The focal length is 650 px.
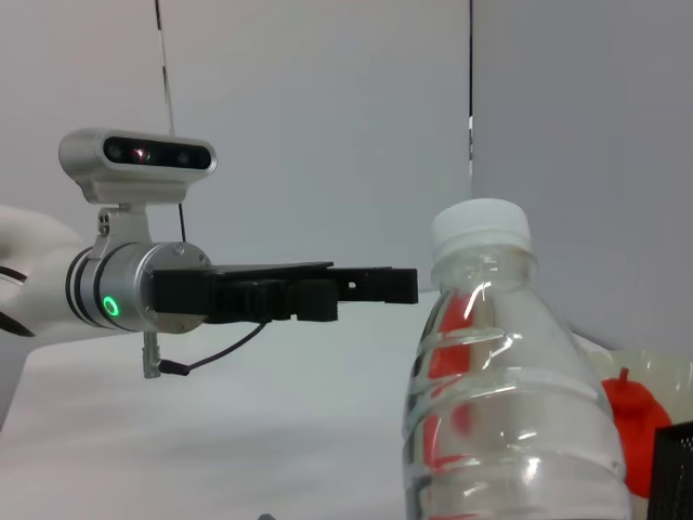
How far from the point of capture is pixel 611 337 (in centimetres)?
70.0

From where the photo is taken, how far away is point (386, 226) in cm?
89.9

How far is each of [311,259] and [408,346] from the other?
0.210 metres

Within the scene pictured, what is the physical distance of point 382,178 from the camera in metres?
0.879

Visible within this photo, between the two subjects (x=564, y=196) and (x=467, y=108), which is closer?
(x=564, y=196)

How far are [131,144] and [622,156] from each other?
478mm

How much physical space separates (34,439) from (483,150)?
24.54 inches

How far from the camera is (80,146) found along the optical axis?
35.2cm

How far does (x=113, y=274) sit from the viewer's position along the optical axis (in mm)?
365

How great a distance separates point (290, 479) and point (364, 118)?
50.7 cm

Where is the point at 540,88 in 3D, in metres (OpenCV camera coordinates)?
(0.211, -0.195, 0.746)

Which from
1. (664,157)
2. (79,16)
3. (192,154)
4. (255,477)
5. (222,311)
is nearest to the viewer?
(222,311)

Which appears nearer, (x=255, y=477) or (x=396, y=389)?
(x=255, y=477)

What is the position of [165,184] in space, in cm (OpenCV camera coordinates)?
(-11.2, -4.5, 39.0)

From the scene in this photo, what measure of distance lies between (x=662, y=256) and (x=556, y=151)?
0.181 m

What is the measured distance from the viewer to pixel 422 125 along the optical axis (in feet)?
2.873

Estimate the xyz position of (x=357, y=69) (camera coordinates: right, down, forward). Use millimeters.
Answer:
(5, -242, 830)

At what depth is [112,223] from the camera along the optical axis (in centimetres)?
38.3

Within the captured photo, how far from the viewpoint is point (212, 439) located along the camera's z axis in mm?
543

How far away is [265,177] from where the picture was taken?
830 millimetres

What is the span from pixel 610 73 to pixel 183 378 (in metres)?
0.518

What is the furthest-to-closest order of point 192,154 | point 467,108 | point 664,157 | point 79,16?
point 467,108, point 79,16, point 664,157, point 192,154

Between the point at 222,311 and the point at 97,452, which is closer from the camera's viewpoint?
the point at 222,311
